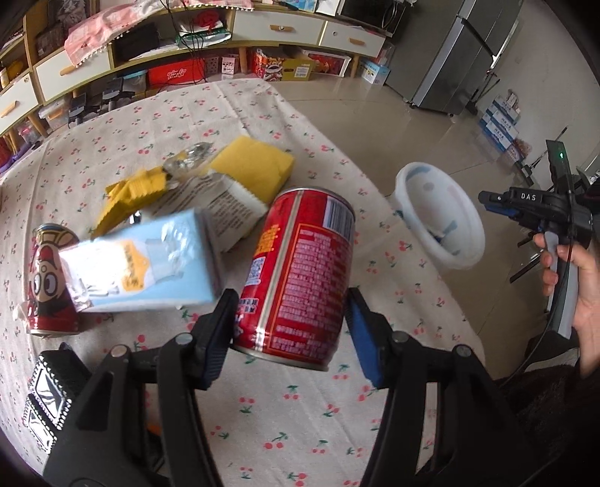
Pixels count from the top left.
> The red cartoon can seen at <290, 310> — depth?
Approx. 3.3 in.
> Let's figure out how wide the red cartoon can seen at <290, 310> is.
Approx. 1.8 in.
